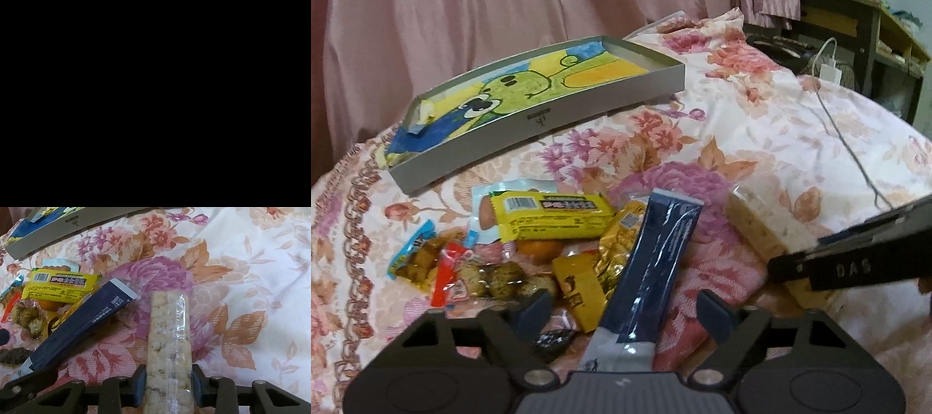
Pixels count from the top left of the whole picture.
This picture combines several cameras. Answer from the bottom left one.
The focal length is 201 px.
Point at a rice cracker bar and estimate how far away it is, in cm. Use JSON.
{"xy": [168, 340], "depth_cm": 14.0}
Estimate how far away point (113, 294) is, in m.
0.212
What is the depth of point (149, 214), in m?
0.268
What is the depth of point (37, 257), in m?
0.298
